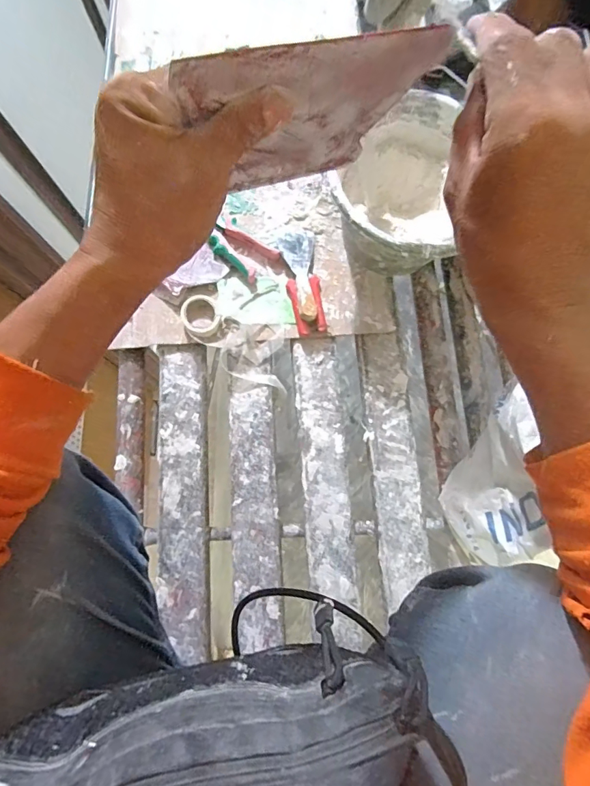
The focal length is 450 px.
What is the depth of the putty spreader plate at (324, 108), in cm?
27.3
